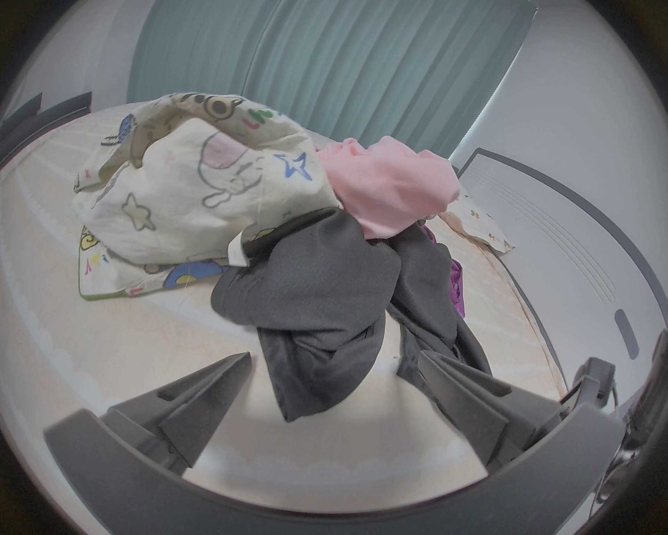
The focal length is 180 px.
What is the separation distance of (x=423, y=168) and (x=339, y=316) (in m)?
0.105

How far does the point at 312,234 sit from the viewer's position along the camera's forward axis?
96mm

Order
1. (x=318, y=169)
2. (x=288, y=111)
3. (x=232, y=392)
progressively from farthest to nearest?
(x=288, y=111), (x=318, y=169), (x=232, y=392)

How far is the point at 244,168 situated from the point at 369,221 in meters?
0.086

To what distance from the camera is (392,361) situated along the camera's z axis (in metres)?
0.133

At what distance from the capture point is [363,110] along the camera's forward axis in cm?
105.9

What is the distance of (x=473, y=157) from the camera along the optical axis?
87.7 cm

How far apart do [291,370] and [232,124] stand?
13.8 centimetres

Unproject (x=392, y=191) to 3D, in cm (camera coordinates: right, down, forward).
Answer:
(3.9, -4.9, 10.9)

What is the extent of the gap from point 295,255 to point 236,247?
36 millimetres

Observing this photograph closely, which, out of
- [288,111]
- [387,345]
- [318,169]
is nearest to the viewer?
[318,169]

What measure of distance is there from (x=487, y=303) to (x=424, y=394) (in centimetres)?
29.7

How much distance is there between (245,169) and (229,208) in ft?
0.069

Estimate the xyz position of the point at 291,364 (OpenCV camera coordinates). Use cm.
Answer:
(-2.3, 5.5, 9.4)

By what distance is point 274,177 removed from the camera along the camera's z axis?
81 mm

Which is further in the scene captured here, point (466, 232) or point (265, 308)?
point (466, 232)

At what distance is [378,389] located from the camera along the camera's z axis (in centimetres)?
11.3

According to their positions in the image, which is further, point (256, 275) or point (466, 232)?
point (466, 232)

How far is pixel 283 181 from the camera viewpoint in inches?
3.28

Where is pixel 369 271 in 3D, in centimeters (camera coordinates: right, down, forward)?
(2.1, 0.3, 10.3)

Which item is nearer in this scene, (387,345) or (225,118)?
(225,118)

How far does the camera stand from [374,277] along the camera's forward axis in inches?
4.09

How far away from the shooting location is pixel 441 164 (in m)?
0.098
